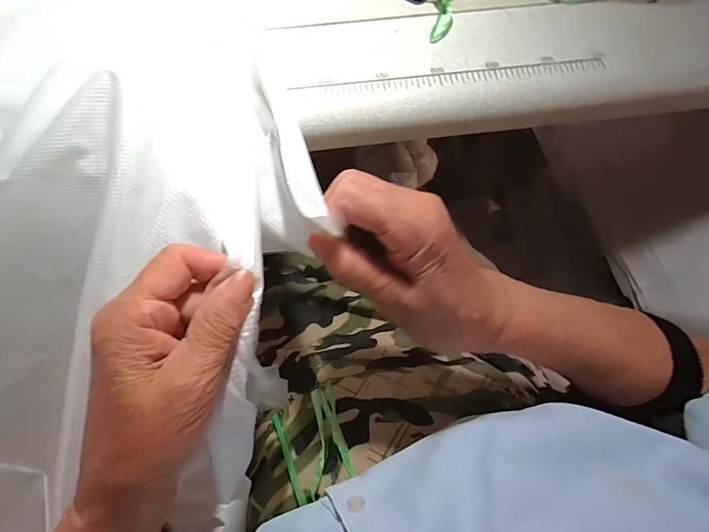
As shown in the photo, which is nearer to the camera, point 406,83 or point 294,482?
point 294,482

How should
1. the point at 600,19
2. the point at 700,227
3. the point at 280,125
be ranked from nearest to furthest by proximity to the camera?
the point at 280,125 < the point at 600,19 < the point at 700,227

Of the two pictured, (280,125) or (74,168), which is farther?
(280,125)

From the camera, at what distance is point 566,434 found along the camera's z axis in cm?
22.6

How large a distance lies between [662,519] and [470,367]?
17.8cm

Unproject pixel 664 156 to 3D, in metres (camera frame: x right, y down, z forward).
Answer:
(0.431, -0.157, 0.584)

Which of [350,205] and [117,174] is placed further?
[117,174]

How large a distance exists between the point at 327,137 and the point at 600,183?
1.713 feet

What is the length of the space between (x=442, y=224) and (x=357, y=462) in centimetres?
17.2

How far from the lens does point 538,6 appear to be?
0.357 m

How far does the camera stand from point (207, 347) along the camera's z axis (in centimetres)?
17.8

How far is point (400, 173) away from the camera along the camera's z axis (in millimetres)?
506

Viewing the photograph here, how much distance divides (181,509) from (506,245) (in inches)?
32.29

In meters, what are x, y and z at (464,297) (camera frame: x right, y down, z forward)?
(0.057, 0.015, 0.220)

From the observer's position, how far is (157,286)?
17.4cm

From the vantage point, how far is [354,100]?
328 mm

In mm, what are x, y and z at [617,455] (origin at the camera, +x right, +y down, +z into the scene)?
(127, 91, 215)

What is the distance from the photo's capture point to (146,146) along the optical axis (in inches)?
10.40

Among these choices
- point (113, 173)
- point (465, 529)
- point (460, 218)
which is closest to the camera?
point (465, 529)

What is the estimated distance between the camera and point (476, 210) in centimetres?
90.6

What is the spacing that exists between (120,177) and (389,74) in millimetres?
231

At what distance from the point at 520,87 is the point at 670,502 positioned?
296mm

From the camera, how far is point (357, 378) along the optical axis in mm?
337
